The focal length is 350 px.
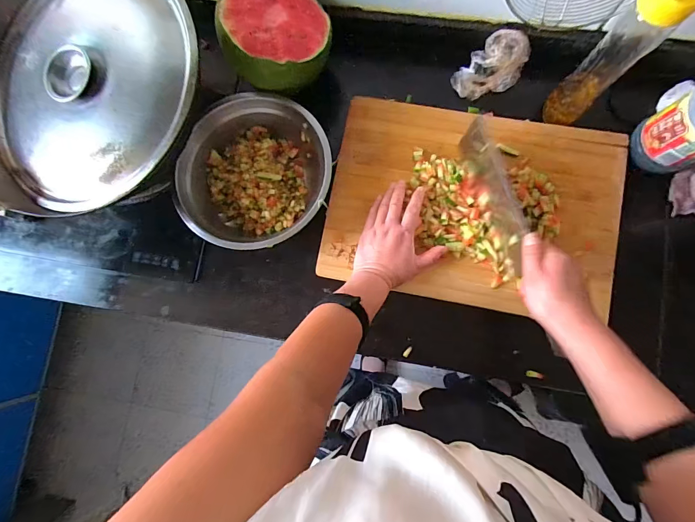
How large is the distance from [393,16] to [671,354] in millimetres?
741

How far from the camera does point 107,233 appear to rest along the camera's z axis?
1.835 feet

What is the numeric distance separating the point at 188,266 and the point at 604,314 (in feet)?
2.071

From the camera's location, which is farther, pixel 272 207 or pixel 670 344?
pixel 670 344

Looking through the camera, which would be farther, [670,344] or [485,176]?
[670,344]

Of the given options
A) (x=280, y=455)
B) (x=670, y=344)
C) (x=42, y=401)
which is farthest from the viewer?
(x=42, y=401)

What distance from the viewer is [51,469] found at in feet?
3.703

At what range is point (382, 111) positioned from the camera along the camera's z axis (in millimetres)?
558

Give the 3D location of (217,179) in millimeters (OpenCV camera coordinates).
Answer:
(-206, -129, 556)

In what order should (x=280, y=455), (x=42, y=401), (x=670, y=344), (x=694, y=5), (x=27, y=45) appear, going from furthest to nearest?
(x=42, y=401) > (x=670, y=344) > (x=27, y=45) > (x=694, y=5) > (x=280, y=455)

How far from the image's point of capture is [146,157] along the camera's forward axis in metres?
0.434

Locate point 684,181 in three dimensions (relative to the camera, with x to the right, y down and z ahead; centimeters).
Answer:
(50.0, -11.8, 52.3)

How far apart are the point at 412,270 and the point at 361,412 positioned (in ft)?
0.651

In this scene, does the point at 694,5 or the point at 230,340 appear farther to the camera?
the point at 230,340

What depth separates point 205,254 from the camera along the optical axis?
1.838 feet

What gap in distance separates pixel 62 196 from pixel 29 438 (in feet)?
3.413

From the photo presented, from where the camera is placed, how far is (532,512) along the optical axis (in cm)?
17.3

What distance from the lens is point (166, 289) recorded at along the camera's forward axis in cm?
56.1

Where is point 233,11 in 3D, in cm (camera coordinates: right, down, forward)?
(-15.1, -33.1, 46.7)

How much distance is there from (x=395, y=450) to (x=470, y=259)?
14.60 inches

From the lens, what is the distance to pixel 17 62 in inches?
18.21

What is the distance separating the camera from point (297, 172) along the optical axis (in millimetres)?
564

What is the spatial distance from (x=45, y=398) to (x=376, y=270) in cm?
119.9
